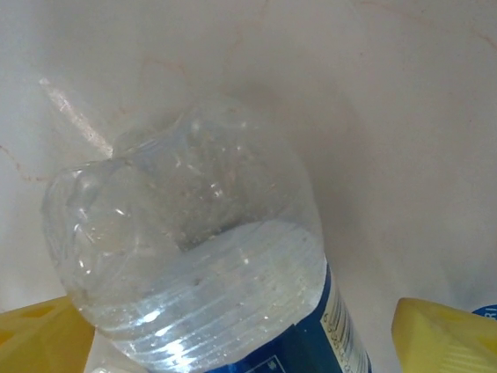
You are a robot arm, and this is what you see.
(1) How far is it from the fingertips to the blue label at (303,359)?
Solution: 0.8 inches
